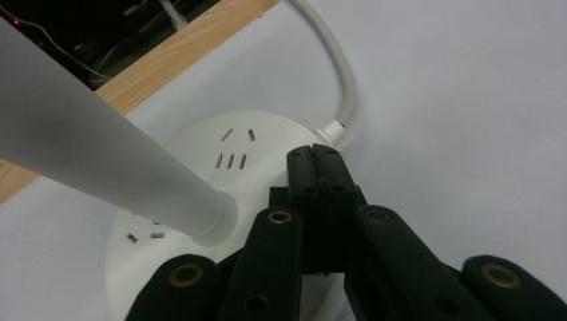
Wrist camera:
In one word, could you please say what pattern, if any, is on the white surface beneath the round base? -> Plain
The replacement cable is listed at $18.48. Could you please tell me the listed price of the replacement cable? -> $18.48
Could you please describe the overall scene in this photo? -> A black gripper reaches over a round white base that has outlet-style slots, an upright white post and a thick pale cable. The base rests on a plain white surface. A strip of light wood and a dark area with some cables are visible at the upper left.
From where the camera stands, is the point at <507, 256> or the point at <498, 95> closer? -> The point at <507, 256>.
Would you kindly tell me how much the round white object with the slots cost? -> The photo can't show its price.
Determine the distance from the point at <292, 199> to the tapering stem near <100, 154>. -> roughly 4.9 cm
